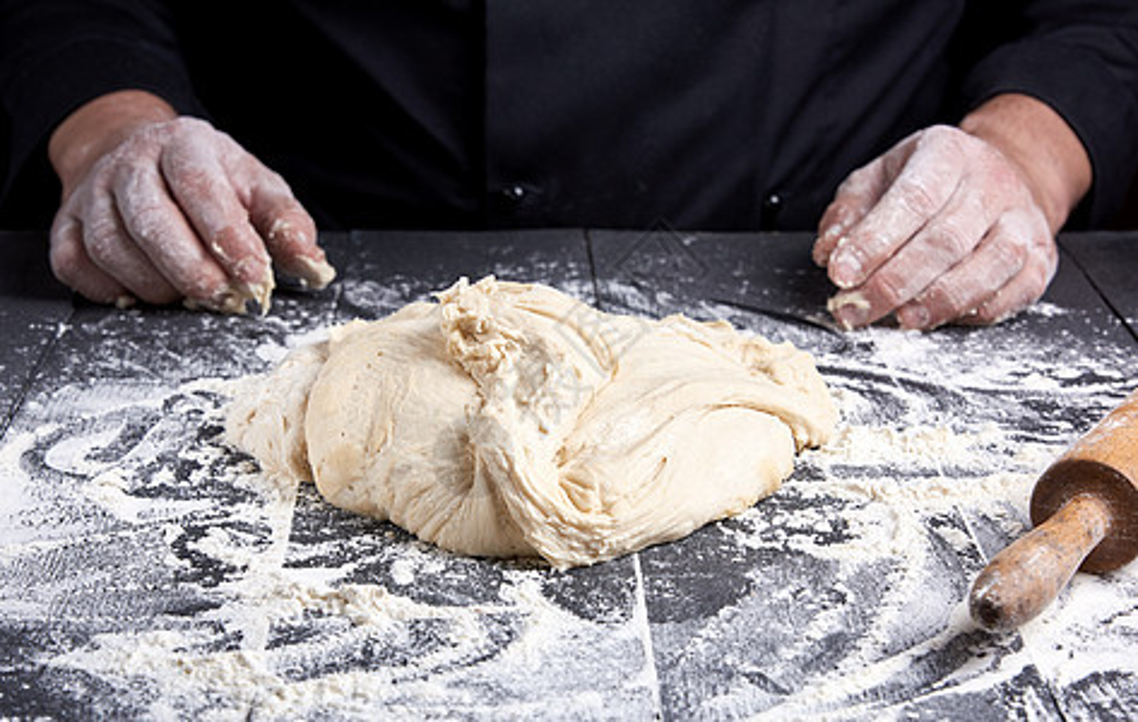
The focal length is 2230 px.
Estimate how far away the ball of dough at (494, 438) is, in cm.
76.0
